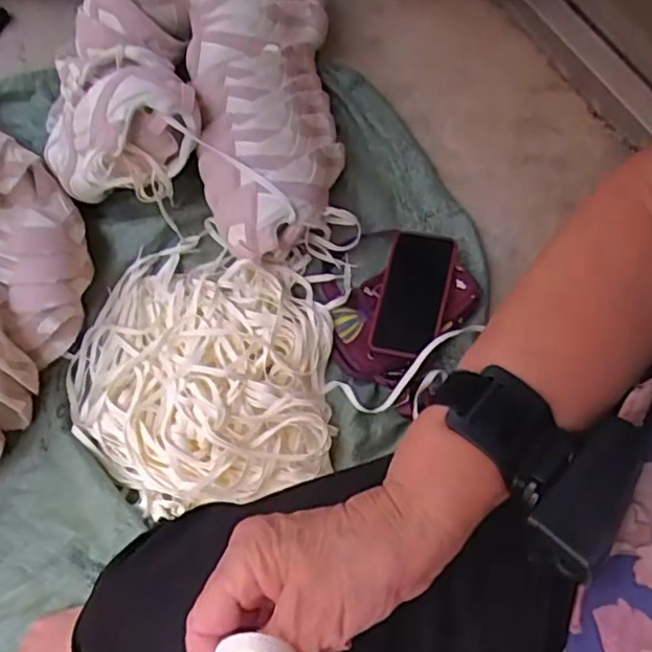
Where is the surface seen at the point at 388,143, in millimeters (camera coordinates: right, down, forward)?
(91, -262, 929)

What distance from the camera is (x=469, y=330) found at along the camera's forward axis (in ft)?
2.594

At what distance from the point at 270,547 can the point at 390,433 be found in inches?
19.95

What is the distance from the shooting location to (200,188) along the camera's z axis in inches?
34.00

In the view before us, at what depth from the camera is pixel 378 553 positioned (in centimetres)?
25.9

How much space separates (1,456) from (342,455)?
40.3 centimetres

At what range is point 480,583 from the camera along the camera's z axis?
318mm

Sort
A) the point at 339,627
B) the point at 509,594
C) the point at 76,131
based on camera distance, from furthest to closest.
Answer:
the point at 76,131 → the point at 509,594 → the point at 339,627

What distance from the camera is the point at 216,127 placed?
81.0 cm

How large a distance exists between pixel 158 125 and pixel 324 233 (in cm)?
24.0

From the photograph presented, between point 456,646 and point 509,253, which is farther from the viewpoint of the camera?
point 509,253

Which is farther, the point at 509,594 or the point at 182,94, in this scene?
the point at 182,94

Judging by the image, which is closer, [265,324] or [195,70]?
[265,324]

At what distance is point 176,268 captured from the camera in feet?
2.885

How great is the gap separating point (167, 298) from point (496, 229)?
0.439 metres

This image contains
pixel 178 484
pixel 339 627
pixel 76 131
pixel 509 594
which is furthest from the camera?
pixel 76 131

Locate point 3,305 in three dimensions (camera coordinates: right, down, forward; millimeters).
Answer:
(-369, -24, 771)

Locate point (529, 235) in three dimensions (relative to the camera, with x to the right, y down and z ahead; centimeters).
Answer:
(28.0, -12.4, 88.1)

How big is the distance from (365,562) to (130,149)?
660 mm

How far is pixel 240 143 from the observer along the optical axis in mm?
790

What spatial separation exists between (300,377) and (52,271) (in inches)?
12.24

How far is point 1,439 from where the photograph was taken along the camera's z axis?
80.1 centimetres

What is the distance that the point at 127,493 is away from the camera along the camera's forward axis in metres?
0.762
